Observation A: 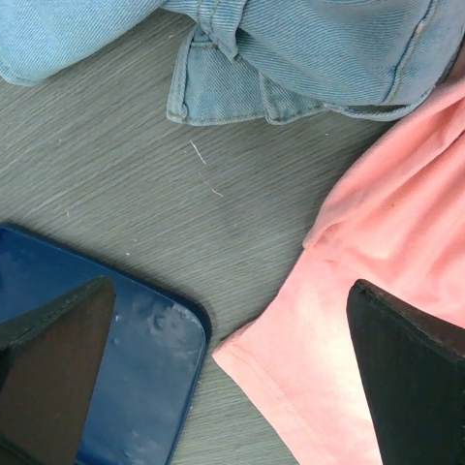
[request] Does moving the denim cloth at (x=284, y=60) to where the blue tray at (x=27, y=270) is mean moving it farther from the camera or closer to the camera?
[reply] Farther.
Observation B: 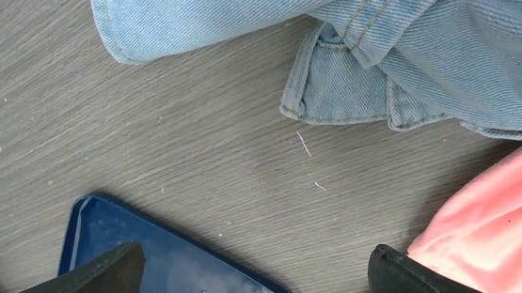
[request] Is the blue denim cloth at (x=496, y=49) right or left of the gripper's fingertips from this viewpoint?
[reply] Right.
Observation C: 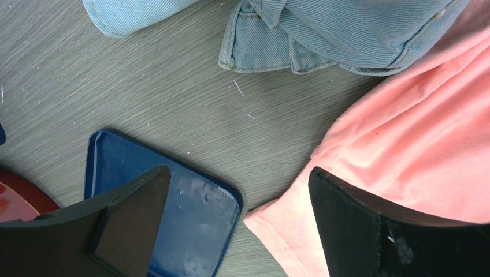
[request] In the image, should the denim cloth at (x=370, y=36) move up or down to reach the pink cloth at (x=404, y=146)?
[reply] Down.
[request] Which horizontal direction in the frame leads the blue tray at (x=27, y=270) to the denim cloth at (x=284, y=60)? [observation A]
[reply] Right.
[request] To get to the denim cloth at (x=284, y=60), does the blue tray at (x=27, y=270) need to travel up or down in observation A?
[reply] Up.
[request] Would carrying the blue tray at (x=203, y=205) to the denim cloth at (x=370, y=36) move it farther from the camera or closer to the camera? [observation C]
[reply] Closer.
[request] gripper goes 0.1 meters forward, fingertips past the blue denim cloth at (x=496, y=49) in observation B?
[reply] Yes.
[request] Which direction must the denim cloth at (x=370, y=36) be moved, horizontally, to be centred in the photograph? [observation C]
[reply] Left.
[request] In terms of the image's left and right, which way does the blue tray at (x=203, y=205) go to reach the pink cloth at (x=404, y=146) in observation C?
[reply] Right.
